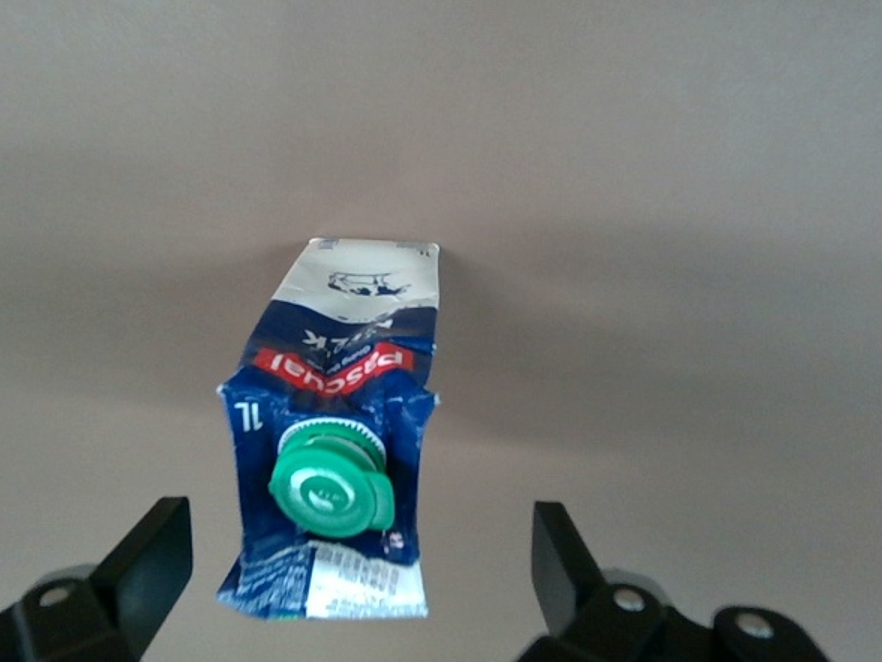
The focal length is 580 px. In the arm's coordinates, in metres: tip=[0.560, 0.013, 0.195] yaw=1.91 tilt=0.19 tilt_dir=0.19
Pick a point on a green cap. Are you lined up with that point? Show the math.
Green cap: at (329, 490)
Going straight down, the gripper lands at: (367, 515)
Gap right in the image ≈ -0.010 m
Gap up in the image ≈ 0.012 m
Image right, in the arm's axes = (cos(yaw), sin(yaw)) = (cos(1.91), sin(1.91)) = (-0.333, 0.943)
Image up, in the arm's axes = (-sin(yaw), cos(yaw)) = (-0.943, -0.333)
Move = gap right × image right + gap up × image up = -0.010 × (-0.333, 0.943) + 0.012 × (-0.943, -0.333) = (-0.008, -0.013) m
Target = tip + move = (0.560, 0.013) + (-0.008, -0.013) = (0.552, 0.000) m
Length of the move = √((-0.008)² + (-0.013)²) = 0.015 m
Lined up (within 0.02 m)? 0.015 < 0.02, so yes
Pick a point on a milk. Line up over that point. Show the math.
Milk: at (339, 394)
Going straight down, the gripper lands at: (367, 515)
Gap right in the image ≈ -0.009 m
Gap up in the image ≈ 0.029 m
Image right, in the arm's axes = (cos(yaw), sin(yaw)) = (cos(1.91), sin(1.91)) = (-0.333, 0.943)
Image up, in the arm's axes = (-sin(yaw), cos(yaw)) = (-0.943, -0.333)
Move = gap right × image right + gap up × image up = -0.009 × (-0.333, 0.943) + 0.029 × (-0.943, -0.333) = (-0.024, -0.018) m
Target = tip + move = (0.560, 0.013) + (-0.024, -0.018) = (0.536, -0.005) m
Length of the move = √((-0.024)² + (-0.018)²) = 0.030 m
Lined up to begin with (within 0.02 m)? 0.030 ≥ 0.02, so no
